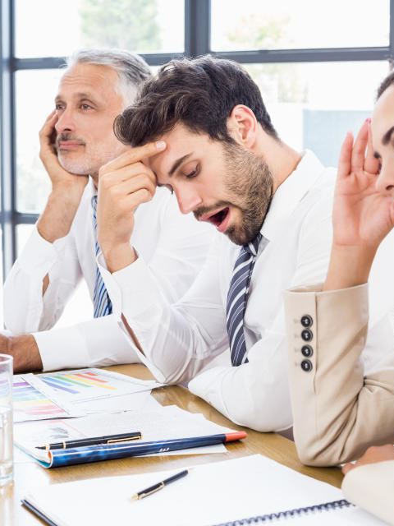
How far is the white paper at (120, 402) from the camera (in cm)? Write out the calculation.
Edge pixels: (70, 411), (155, 398)
Physical size across the line of sight ≈ 11.7 cm
Size in pixels = √((155 - 70)² + (411 - 398)²) = 86 px
Focal length ≈ 1760 px
Distance = focal length · physical size / size in pixels = 1760 · 11.7 / 86 = 239.4 cm
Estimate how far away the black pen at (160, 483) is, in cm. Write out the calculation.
Edge pixels: (133, 499), (189, 471)
Physical size across the line of sight ≈ 7.2 cm
Size in pixels = √((189 - 133)² + (499 - 471)²) = 63 px
Distance = focal length · physical size / size in pixels = 1760 · 7.2 / 63 = 201.1 cm
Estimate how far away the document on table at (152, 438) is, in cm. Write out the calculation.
Edge pixels: (29, 456), (241, 431)
Physical size across the line of sight ≈ 27.3 cm
Size in pixels = √((241 - 29)² + (456 - 431)²) = 213 px
Distance = focal length · physical size / size in pixels = 1760 · 27.3 / 213 = 225.6 cm
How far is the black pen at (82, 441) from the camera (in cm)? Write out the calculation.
Edge pixels: (37, 448), (141, 435)
Physical size across the line of sight ≈ 13.0 cm
Size in pixels = √((141 - 37)² + (448 - 435)²) = 105 px
Distance = focal length · physical size / size in pixels = 1760 · 13.0 / 105 = 217.9 cm
